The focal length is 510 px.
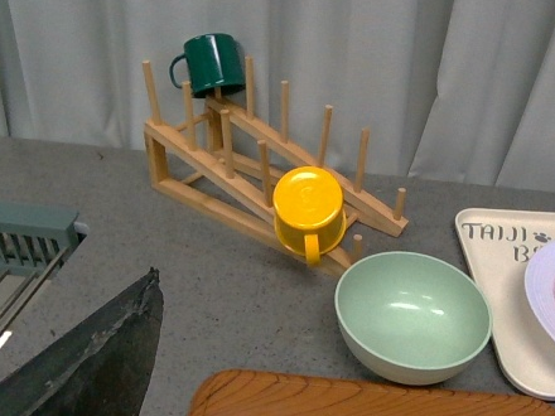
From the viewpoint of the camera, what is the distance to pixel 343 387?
413mm

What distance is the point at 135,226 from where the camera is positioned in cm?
61.8

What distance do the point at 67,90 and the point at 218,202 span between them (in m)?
0.29

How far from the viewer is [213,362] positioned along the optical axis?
449 mm

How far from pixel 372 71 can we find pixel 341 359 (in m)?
0.37

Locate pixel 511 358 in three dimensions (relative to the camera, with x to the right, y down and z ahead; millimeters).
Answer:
(214, 138, 445)

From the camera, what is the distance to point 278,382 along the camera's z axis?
41.9 cm

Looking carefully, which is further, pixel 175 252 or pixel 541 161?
pixel 541 161

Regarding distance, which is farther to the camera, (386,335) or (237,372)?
(386,335)

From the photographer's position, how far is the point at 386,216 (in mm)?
598

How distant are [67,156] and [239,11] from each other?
32.9 cm

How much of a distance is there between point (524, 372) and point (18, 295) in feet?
1.78

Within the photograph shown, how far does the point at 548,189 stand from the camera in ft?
2.27

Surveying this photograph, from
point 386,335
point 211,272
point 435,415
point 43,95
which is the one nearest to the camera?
point 435,415

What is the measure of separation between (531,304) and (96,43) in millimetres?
629

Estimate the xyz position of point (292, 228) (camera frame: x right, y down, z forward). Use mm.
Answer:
(14, 19, 475)

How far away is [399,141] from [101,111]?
43.2 centimetres

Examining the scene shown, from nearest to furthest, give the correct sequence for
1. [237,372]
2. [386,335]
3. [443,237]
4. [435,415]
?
[435,415]
[237,372]
[386,335]
[443,237]

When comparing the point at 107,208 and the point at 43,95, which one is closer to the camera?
the point at 107,208

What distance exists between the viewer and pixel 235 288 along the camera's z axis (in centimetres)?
52.9

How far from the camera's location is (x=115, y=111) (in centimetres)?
76.4

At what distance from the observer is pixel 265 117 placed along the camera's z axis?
703 millimetres

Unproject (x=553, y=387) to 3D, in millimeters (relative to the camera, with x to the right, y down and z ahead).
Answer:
(239, 156, 418)
